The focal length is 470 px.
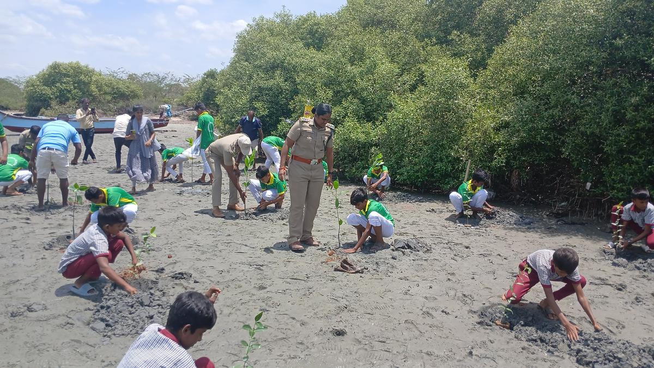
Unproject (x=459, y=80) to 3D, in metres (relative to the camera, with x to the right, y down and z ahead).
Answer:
(2.66, -2.06, 9.35)

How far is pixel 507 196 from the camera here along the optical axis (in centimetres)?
890

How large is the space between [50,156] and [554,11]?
29.1 feet

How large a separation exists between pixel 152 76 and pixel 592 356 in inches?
1492

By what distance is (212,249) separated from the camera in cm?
588

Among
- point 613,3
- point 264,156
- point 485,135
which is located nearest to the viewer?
point 613,3

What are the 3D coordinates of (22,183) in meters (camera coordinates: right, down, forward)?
(-5.63, -0.01, 8.62)

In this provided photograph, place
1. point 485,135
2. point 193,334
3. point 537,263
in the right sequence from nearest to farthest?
1. point 193,334
2. point 537,263
3. point 485,135

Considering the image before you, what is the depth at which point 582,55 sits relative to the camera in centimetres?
746

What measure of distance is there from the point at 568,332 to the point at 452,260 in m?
1.91

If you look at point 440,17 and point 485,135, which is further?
point 440,17

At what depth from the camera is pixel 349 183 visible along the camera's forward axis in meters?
10.9

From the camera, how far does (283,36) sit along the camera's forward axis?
1848cm

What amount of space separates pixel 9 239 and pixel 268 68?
34.6ft

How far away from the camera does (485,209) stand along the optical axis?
7.49 m

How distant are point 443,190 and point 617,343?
5843 mm

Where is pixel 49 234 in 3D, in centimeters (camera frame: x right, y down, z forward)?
(-374, 68, 630)

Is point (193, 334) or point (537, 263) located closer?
point (193, 334)

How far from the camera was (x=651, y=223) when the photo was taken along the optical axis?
5.80 meters

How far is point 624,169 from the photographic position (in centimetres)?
712

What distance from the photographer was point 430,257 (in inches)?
226

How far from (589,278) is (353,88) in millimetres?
8268

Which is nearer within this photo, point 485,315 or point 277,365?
point 277,365
